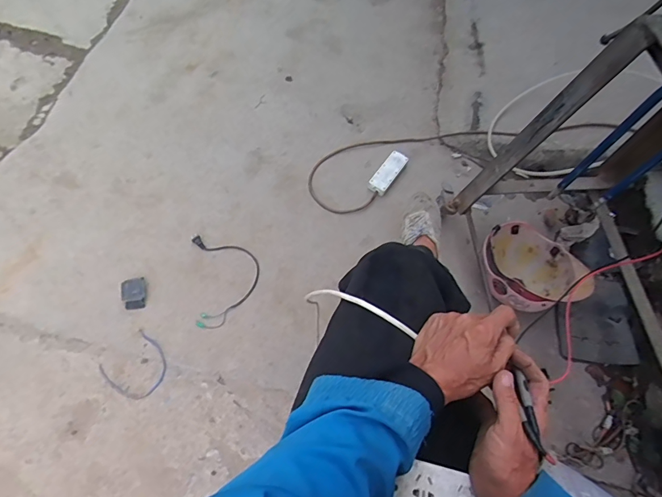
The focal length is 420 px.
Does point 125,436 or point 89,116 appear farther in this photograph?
point 89,116

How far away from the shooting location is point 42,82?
1.522 metres

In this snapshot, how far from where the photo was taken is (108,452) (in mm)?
980

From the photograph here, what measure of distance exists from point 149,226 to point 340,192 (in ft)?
1.942

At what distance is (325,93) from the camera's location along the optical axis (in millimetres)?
1569

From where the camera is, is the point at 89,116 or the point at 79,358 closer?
the point at 79,358

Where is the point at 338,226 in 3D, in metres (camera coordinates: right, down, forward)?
(0.023, -0.069, 1.301)

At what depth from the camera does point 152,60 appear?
1.578m

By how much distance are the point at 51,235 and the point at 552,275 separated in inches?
58.16

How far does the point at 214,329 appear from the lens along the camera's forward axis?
1.126m

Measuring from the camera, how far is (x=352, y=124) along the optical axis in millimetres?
1493

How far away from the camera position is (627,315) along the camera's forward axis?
1.335 meters

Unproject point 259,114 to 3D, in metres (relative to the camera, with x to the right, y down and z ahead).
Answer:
(-0.250, -0.465, 1.473)

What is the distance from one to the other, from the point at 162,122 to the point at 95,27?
2.012 ft

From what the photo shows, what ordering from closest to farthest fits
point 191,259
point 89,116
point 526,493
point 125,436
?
point 526,493 → point 125,436 → point 191,259 → point 89,116

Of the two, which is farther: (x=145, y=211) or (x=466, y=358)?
(x=145, y=211)

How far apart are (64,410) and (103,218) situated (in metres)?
0.551

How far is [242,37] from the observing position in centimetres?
165.3

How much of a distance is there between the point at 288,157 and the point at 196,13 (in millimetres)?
820

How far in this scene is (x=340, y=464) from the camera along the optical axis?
37.5cm

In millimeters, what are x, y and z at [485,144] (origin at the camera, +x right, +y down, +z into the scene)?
(529, -357, 1449)

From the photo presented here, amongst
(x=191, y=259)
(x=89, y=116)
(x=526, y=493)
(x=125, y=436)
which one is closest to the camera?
(x=526, y=493)

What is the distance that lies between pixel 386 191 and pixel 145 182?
0.770 m
